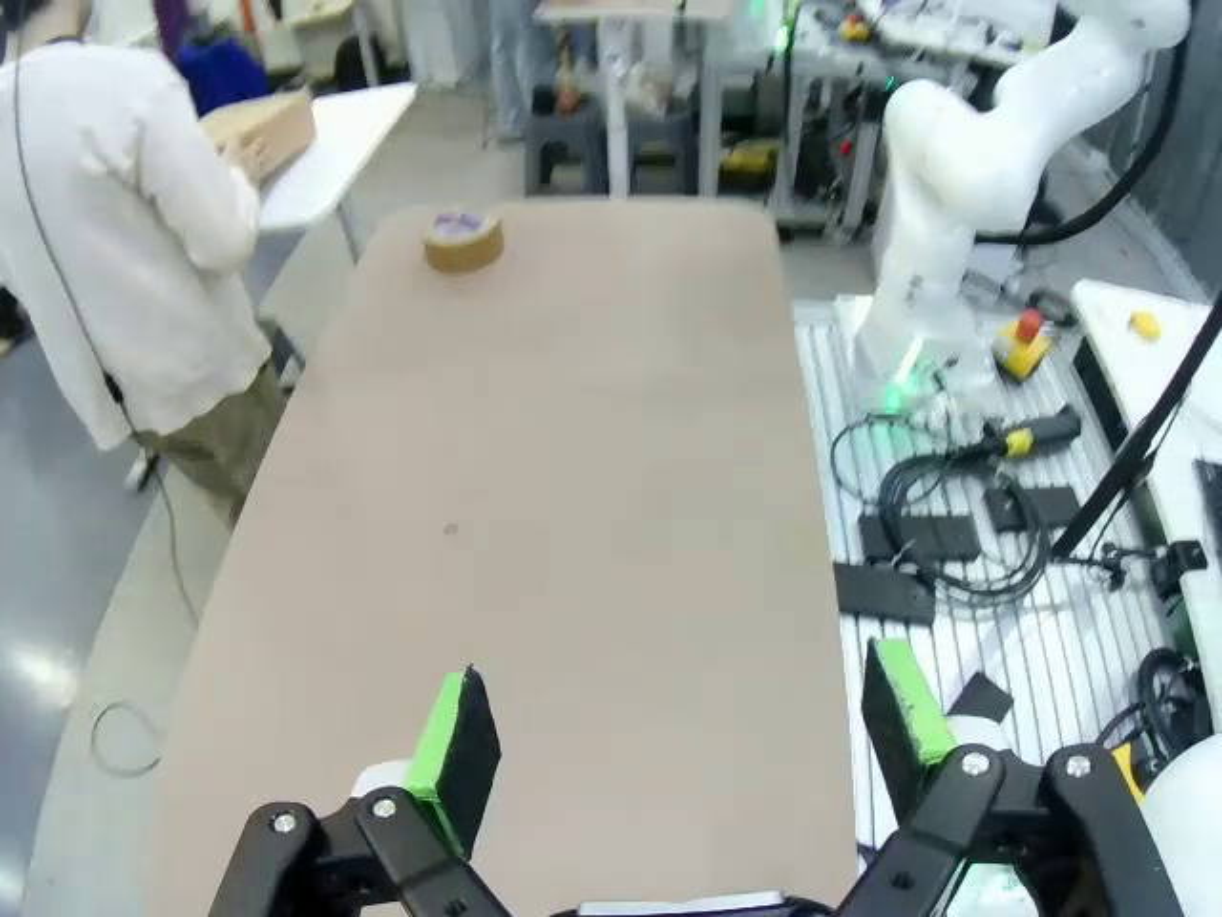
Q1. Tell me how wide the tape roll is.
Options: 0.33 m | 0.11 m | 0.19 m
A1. 0.11 m

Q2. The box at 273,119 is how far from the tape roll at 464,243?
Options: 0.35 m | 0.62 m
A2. 0.62 m

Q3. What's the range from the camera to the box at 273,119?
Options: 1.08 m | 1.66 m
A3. 1.08 m

